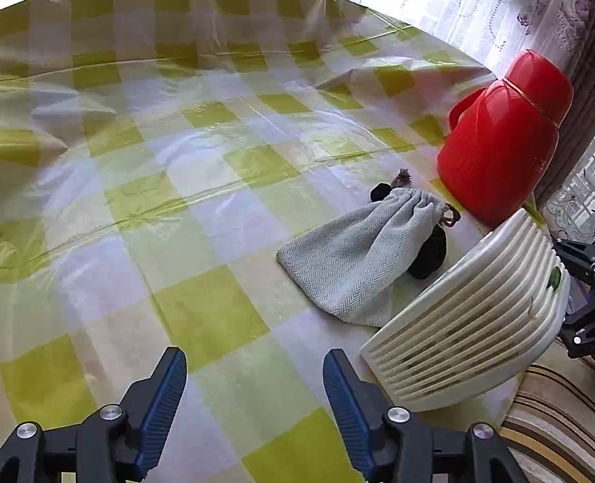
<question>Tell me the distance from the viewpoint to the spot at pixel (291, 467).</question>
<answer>Approx. 12.9 cm</answer>
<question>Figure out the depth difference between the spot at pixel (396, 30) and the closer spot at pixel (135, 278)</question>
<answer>Approx. 31.0 cm</answer>
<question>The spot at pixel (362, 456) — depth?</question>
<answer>Approx. 6.7 cm</answer>
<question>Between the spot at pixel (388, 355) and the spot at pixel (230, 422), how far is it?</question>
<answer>Approx. 9.3 cm</answer>
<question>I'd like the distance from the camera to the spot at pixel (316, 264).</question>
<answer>Approx. 21.7 cm</answer>
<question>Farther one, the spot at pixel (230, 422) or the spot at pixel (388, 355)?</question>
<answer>The spot at pixel (388, 355)</answer>
